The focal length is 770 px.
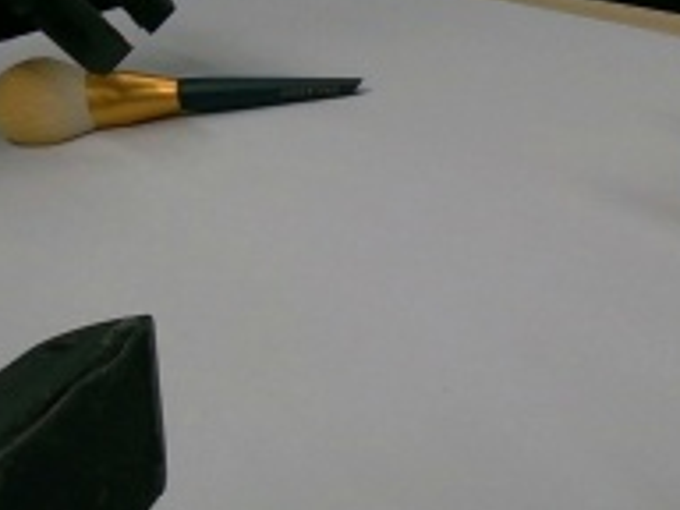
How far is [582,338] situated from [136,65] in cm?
38.2

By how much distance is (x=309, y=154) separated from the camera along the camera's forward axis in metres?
0.38

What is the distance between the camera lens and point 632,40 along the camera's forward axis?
1.467ft

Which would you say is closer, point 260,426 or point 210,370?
point 260,426

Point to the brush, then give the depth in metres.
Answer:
(146, 93), 0.432 metres

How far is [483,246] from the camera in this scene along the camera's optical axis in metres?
0.29

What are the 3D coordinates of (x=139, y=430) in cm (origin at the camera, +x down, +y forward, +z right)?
(1.9, 8.7, -2.1)

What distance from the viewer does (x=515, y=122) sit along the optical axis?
380mm

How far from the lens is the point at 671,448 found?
198mm

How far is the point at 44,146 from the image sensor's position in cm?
43.4

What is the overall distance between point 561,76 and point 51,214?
269mm

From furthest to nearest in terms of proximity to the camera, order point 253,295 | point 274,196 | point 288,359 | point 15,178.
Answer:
point 15,178 → point 274,196 → point 253,295 → point 288,359

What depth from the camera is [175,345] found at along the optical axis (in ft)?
0.90

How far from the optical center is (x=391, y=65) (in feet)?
1.53

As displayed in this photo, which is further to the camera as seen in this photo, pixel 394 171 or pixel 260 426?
pixel 394 171

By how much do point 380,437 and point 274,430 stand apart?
0.03 m

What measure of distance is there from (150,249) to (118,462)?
25.5 cm

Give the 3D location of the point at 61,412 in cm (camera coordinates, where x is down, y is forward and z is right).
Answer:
(1.4, 7.4, -2.5)
